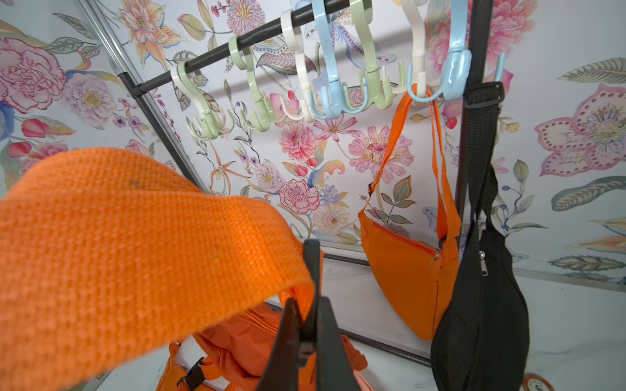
The camera's distance to the surface at (420,206) comes out to 22.1 inches.
The range from the camera to the surface at (463,280) is 9.3 inches.
The distance between the lens and the surface at (365,192) is 23.8 inches.
The surface at (280,153) lies at roughly 25.5 inches from the camera.
By my estimate, the surface at (303,188) is 27.0 inches from the camera.
Between the surface at (293,313) and the surface at (50,87), the one that lies farther from the camera is the surface at (50,87).
